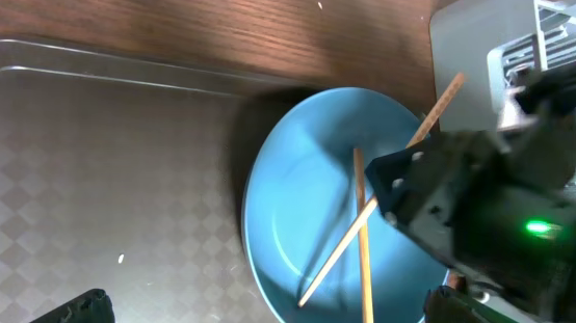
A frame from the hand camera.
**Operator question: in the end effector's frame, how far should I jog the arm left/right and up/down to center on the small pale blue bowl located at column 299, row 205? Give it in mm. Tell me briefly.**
Shift 28 millimeters right and 68 millimeters down.

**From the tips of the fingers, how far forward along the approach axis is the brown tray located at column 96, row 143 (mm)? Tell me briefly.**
Estimated 147 millimeters.

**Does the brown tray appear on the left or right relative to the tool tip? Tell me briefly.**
From what I can see, left.

